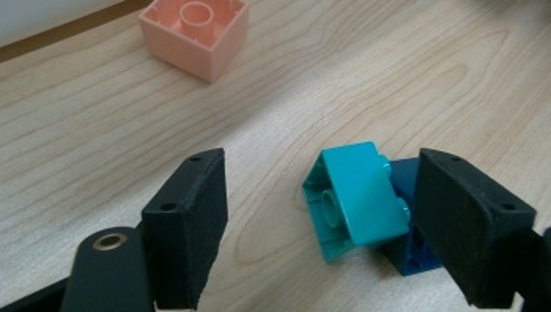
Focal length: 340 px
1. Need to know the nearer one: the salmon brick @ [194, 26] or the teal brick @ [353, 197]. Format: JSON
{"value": "teal brick"}
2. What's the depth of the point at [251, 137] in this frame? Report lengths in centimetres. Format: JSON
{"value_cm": 14.2}
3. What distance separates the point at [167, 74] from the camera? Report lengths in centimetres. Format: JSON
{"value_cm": 15.0}
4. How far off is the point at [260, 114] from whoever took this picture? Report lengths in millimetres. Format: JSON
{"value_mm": 147}
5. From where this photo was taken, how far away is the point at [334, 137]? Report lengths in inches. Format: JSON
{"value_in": 5.8}
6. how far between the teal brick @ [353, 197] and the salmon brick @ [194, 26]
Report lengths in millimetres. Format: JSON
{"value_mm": 90}
